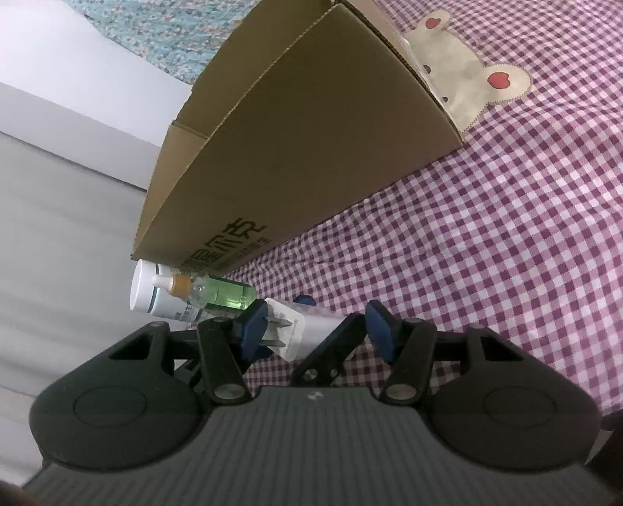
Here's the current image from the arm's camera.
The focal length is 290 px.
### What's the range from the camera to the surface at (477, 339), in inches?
3.0in from the camera.

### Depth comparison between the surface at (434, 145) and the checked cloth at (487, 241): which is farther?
It would be the surface at (434, 145).

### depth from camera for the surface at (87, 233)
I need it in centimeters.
Around 99.7cm.

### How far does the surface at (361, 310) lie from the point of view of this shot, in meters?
Estimated at 0.197m.

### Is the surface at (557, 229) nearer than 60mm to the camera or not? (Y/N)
N

